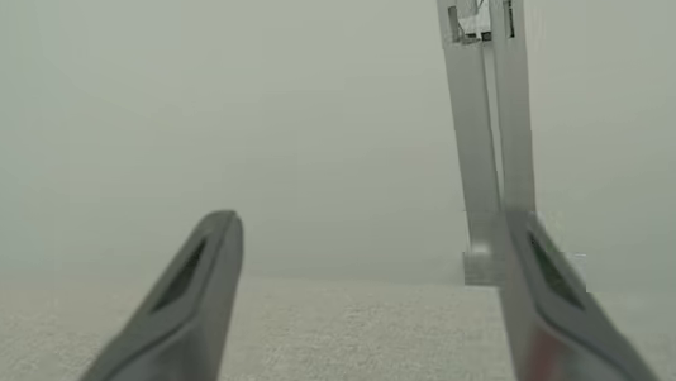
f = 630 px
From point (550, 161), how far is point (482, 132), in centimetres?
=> 7.2
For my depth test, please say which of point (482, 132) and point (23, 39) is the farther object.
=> point (23, 39)
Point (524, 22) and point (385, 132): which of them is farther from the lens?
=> point (385, 132)
